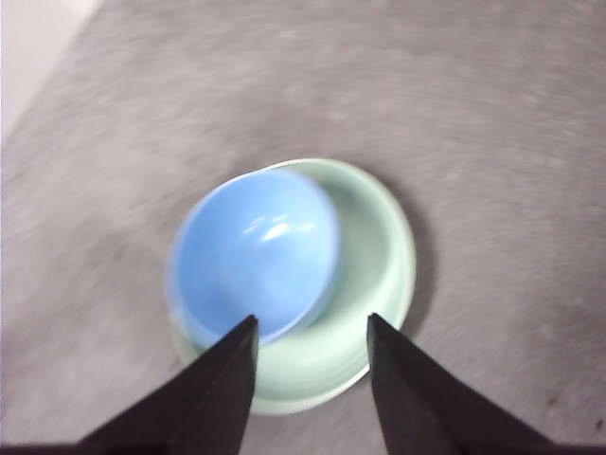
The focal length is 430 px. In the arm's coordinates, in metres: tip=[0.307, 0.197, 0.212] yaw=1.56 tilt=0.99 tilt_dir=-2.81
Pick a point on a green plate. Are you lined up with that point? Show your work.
Green plate: at (312, 364)
Going straight down, the gripper lands at: (443, 410)
Offset right in the picture ≈ -0.084 m
Offset up in the picture ≈ 0.033 m
Picture right, in the arm's axes = (cos(yaw), sin(yaw)) = (cos(1.56), sin(1.56)) = (0.011, 1.000)
Picture up, in the arm's axes = (-sin(yaw), cos(yaw)) = (-1.000, 0.011)
Move = offset right × picture right + offset up × picture up = -0.084 × (0.011, 1.000) + 0.033 × (-1.000, 0.011) = (-0.034, -0.084) m
Goal = tip + move = (0.307, 0.197) + (-0.034, -0.084) = (0.273, 0.113) m
Length of the move = √((-0.034)² + (-0.084)²) = 0.091 m
Lined up (within 0.02 m)? 0.091 ≥ 0.02, so no
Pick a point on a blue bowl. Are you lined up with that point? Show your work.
Blue bowl: at (256, 251)
Going straight down, the gripper lands at: (443, 410)
Offset right in the picture ≈ -0.130 m
Offset up in the picture ≈ 0.126 m
Picture right, in the arm's axes = (cos(yaw), sin(yaw)) = (cos(1.56), sin(1.56)) = (0.011, 1.000)
Picture up, in the arm's axes = (-sin(yaw), cos(yaw)) = (-1.000, 0.011)
Move = offset right × picture right + offset up × picture up = -0.130 × (0.011, 1.000) + 0.126 × (-1.000, 0.011) = (-0.127, -0.129) m
Goal = tip + move = (0.307, 0.197) + (-0.127, -0.129) = (0.180, 0.068) m
Length of the move = √((-0.127)² + (-0.129)²) = 0.181 m
Lined up (within 0.02 m)? 0.181 ≥ 0.02, so no
